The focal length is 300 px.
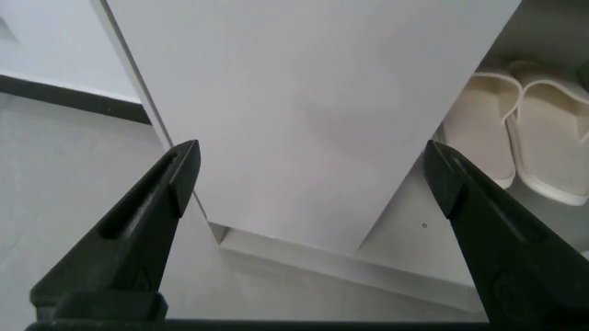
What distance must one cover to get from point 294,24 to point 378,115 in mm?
104

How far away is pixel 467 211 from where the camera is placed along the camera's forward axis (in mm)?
99

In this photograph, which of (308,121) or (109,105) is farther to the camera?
(109,105)

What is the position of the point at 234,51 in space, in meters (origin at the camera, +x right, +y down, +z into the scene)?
(-0.047, -0.088, 0.238)

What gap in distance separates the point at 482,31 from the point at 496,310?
0.576ft

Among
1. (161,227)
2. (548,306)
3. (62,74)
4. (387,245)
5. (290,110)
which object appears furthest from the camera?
(62,74)

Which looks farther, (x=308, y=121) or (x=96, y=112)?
(x=96, y=112)

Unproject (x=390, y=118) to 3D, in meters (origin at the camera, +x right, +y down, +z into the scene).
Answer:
(0.083, -0.039, 0.261)

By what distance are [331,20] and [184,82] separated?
0.146m

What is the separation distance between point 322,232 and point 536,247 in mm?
412

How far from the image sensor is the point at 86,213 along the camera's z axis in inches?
27.79

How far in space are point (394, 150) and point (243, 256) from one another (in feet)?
1.577

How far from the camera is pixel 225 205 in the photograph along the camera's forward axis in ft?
1.525

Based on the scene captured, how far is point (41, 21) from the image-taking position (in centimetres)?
63.8

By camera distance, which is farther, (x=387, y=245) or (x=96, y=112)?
(x=96, y=112)

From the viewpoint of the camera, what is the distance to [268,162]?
1.145 feet

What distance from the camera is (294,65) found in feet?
0.780

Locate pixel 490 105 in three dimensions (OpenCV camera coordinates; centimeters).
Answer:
(27.9, -8.2, 42.4)

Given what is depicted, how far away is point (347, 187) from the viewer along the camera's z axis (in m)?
0.359

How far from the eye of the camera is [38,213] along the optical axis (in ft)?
2.306

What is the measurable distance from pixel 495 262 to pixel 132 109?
2.831ft

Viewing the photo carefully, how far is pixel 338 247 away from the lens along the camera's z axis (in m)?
0.517

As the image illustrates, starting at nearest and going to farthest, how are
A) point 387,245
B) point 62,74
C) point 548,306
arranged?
1. point 548,306
2. point 387,245
3. point 62,74
